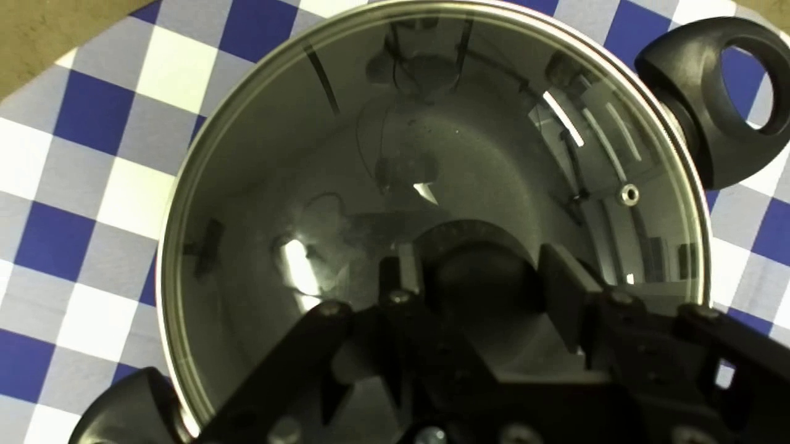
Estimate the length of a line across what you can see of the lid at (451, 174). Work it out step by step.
True size ≈ 22.7 cm
Edge pixels: (163, 243), (666, 124)
Apparent size = √((666 − 163)² + (243 − 124)²) = 517 px
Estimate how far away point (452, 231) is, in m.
0.16
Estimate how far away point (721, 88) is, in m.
0.21
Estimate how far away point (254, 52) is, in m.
0.29
